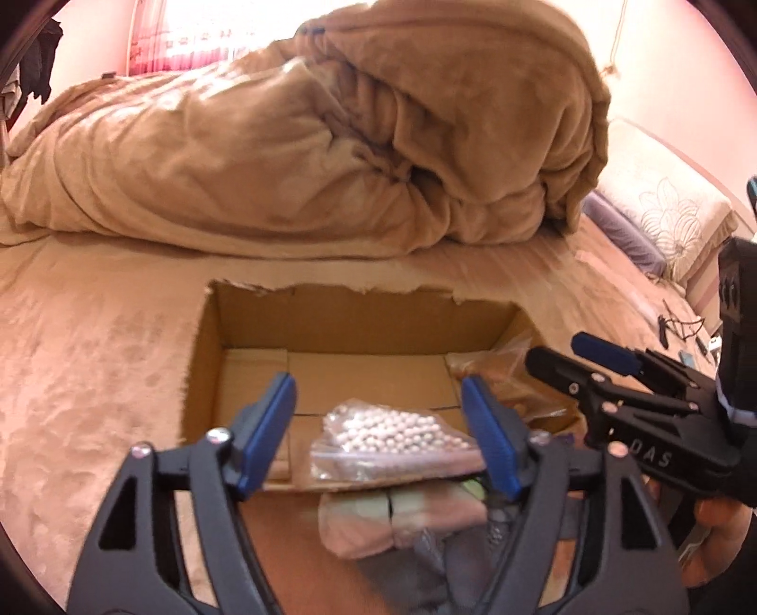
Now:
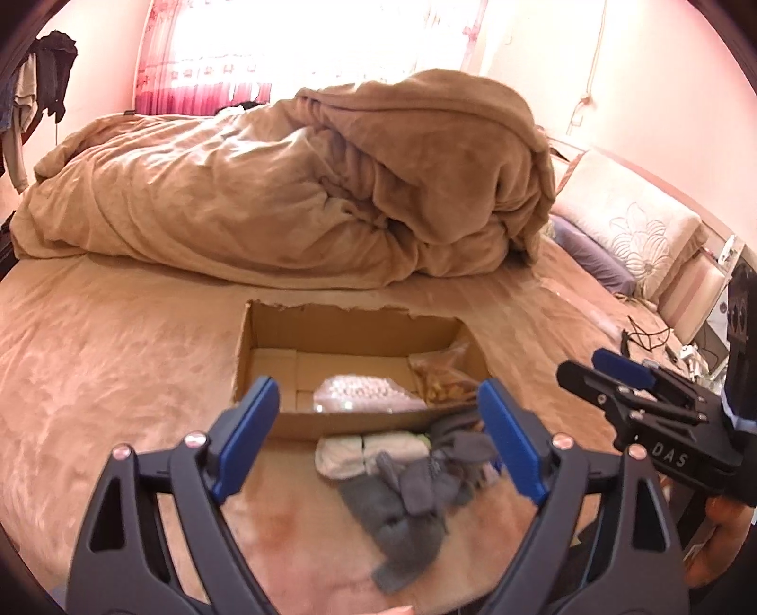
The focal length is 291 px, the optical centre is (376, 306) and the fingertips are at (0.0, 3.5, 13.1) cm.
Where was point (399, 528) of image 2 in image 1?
[441, 611]
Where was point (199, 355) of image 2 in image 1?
[157, 359]
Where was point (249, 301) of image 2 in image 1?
[211, 284]
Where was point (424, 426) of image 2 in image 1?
[476, 472]
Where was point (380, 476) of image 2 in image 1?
[417, 554]
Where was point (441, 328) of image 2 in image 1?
[492, 317]
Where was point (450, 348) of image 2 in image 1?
[507, 346]
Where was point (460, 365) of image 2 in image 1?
[521, 372]
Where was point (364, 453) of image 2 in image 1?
[393, 522]
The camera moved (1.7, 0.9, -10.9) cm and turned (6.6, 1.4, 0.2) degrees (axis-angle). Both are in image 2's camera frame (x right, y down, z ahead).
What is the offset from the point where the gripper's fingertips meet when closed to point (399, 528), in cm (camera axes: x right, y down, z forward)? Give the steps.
In image 1: (441, 611)
Lens distortion: too large to triangulate
Depth ~ 17.8 cm
Right of the camera ~ 1.8 cm
Down from the camera ~ 17.4 cm
Offset = (right, down, depth) - fingertips = (1.8, 17.4, 17.8) - (0.0, 3.5, 13.1) = (1.8, 13.9, 4.7) cm
Between the fingers? no
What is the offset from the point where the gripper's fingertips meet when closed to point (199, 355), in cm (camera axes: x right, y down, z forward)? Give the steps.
In image 1: (157, 359)
Lens distortion: too large to triangulate
Depth ~ 28.4 cm
Right of the camera ~ -20.2 cm
Down from the camera ~ 5.7 cm
Offset = (right, down, depth) - fingertips = (-20.2, 5.7, 28.4) - (0.0, 3.5, 13.1) = (-20.2, 2.2, 15.3) cm
Between the fingers? no
